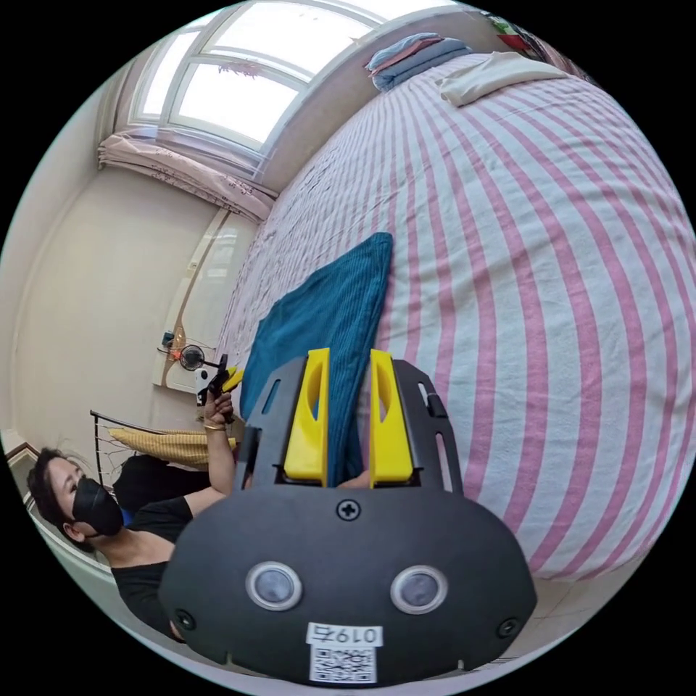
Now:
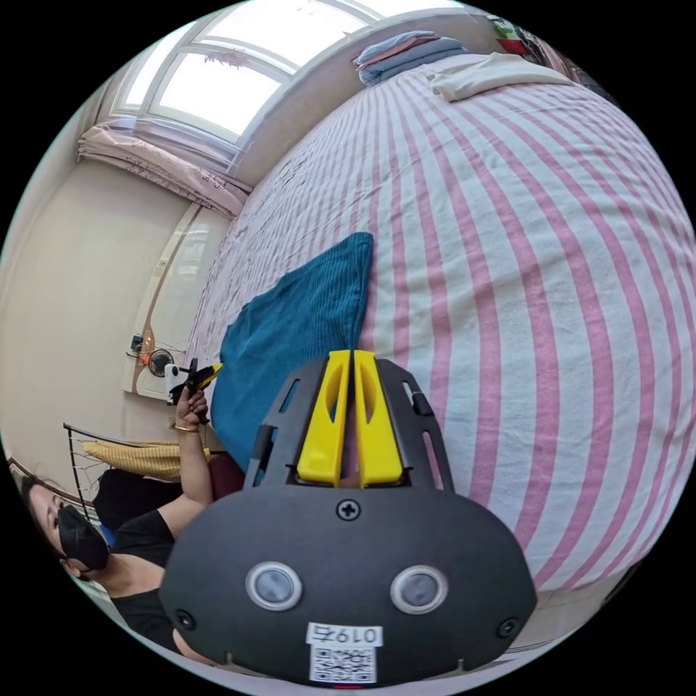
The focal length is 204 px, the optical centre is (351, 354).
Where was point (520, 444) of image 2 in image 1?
[514, 402]
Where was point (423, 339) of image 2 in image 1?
[432, 319]
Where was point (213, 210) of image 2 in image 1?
[241, 215]
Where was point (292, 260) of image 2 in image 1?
[321, 259]
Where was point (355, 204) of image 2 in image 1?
[376, 208]
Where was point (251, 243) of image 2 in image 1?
[280, 246]
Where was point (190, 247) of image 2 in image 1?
[219, 251]
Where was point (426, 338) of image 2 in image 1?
[434, 318]
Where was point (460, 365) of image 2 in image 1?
[462, 338]
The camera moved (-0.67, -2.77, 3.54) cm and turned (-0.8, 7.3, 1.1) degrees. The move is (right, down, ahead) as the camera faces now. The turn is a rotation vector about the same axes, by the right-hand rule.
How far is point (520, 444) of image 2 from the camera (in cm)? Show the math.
Same point in image 1: (514, 402)
Lens distortion: too large to triangulate
Depth ≈ 9.7 cm
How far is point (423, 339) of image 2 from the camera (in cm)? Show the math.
Same point in image 1: (432, 319)
Lens distortion: small
Corrected for the turn = (432, 319) rotated by (0.8, -7.3, -1.1) degrees = (403, 316)
Parallax in y = 316 - 339 = -23 px
Pixels from centre = 316 - 354 = -38 px
Depth = (focal length × move down - pixels from centre × move ahead) / parallax = (204 × (-2.77) - (-38) × 3.54) / (-23) = (-565.08 - (-134.52)) / (-23) = -430.56 / (-23) = 18.7 cm
